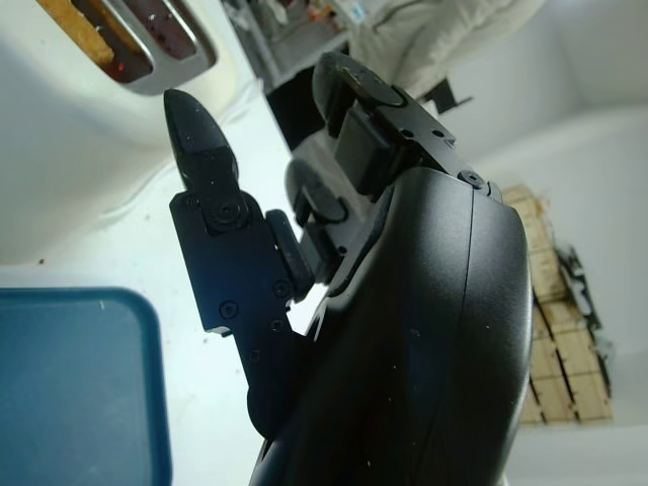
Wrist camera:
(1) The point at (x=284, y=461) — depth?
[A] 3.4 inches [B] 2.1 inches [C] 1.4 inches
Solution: B
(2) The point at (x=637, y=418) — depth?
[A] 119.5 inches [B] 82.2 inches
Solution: B
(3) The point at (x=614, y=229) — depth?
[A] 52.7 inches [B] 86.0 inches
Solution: B
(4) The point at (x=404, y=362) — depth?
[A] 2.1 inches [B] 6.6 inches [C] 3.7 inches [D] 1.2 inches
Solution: A
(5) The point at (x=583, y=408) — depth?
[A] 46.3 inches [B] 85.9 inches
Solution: B
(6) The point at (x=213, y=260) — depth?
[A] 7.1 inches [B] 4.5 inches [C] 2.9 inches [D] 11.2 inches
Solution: C
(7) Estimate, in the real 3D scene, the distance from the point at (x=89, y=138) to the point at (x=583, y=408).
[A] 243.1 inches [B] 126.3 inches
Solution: B
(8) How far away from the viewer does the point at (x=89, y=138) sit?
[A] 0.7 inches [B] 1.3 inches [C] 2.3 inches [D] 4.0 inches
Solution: D
